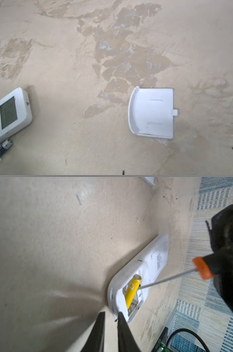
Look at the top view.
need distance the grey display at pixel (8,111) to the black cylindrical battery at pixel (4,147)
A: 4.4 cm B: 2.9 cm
A
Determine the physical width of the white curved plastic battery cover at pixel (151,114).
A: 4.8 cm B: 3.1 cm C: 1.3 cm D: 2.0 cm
A
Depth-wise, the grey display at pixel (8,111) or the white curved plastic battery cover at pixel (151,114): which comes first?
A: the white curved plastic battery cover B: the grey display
A
